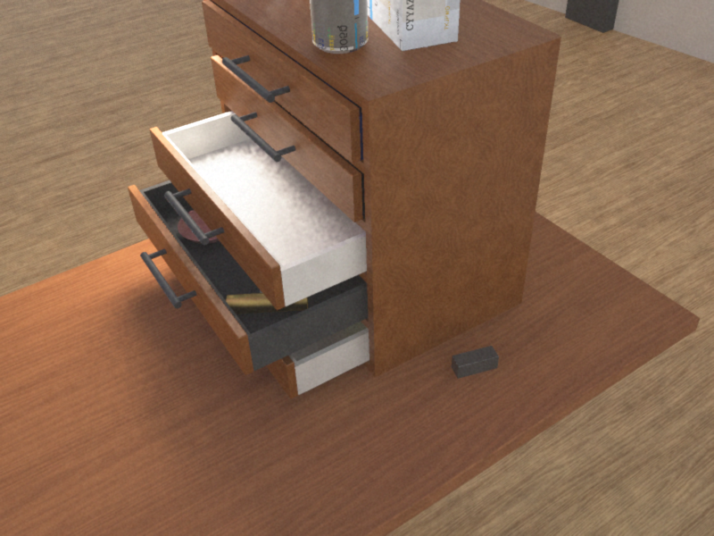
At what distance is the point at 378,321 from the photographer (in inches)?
39.75

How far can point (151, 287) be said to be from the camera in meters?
1.244

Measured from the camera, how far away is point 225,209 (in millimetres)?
972

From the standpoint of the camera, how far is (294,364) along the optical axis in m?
1.005

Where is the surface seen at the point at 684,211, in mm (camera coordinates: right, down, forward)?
(1159, -200, 2639)

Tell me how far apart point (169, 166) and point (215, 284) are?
19.5 cm

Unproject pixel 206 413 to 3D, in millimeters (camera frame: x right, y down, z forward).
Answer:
(-208, 201, 1035)

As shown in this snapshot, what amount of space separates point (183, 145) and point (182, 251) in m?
0.219

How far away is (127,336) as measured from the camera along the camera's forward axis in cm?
115.6

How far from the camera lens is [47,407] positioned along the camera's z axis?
1.052 metres

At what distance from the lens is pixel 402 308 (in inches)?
40.27

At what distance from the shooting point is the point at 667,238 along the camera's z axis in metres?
2.523

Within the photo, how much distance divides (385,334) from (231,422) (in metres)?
0.242

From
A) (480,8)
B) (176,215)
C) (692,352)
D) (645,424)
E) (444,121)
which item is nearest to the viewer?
(444,121)

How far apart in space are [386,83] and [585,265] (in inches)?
23.08

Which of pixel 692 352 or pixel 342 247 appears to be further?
pixel 692 352

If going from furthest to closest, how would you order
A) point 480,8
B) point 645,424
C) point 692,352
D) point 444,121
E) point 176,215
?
point 692,352
point 645,424
point 176,215
point 480,8
point 444,121

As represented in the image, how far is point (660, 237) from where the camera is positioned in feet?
8.304

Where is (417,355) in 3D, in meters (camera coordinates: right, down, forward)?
(0.089, 0.129, 1.104)

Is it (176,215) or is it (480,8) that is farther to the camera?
(176,215)

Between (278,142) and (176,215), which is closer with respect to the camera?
(278,142)

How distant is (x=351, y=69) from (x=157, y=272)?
1.350ft

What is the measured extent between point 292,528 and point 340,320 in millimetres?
269
